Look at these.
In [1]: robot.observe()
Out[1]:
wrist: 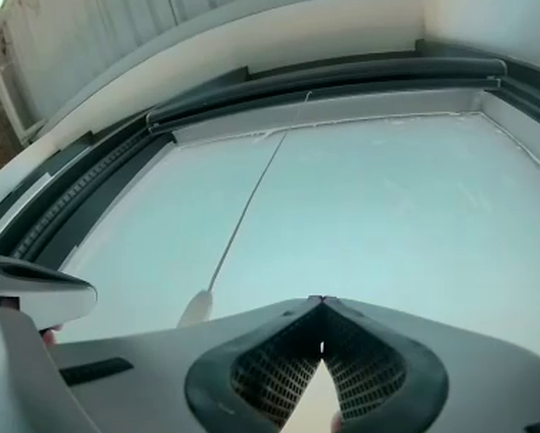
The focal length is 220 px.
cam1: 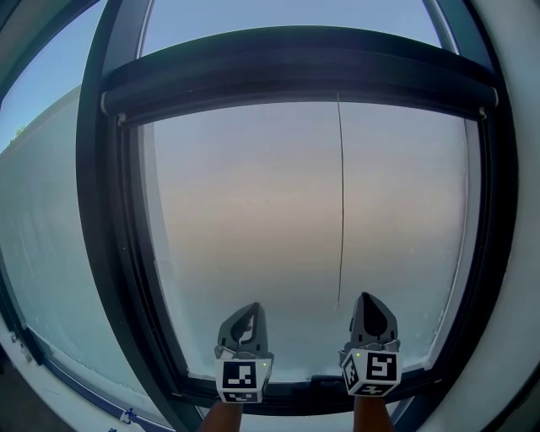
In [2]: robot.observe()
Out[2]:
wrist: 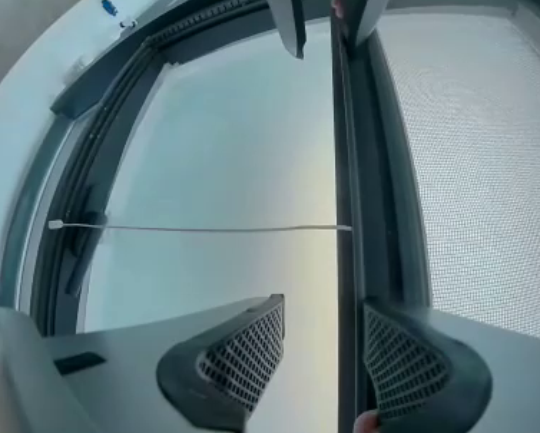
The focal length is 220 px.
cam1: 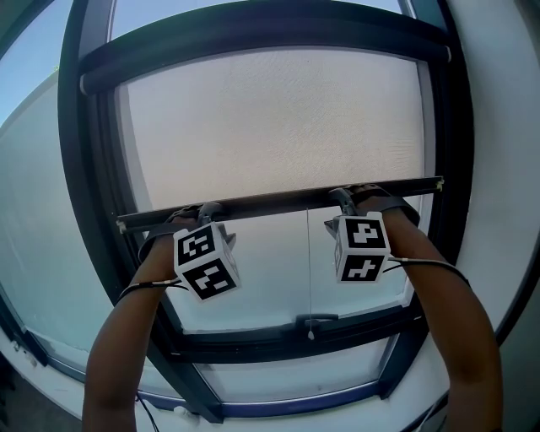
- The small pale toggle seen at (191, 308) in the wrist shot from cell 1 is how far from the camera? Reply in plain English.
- 20.4 centimeters.
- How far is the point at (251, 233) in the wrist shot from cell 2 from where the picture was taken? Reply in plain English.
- Roughly 22.3 centimeters from the viewpoint.
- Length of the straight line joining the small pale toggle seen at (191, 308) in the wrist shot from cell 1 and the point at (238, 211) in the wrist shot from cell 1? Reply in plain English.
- Around 13.1 centimeters.
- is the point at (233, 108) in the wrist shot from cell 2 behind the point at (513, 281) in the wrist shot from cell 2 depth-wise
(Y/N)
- Y
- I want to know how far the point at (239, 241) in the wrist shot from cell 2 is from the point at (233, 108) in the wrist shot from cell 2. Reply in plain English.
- Close to 19.9 centimeters.
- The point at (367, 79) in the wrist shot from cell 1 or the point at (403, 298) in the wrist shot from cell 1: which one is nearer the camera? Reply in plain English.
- Should be the point at (403, 298) in the wrist shot from cell 1.
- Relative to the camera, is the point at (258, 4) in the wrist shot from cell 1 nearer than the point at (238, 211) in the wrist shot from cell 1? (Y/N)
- N
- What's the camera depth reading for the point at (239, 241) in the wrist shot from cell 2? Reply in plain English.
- The camera is 22.6 centimeters from the point at (239, 241) in the wrist shot from cell 2.
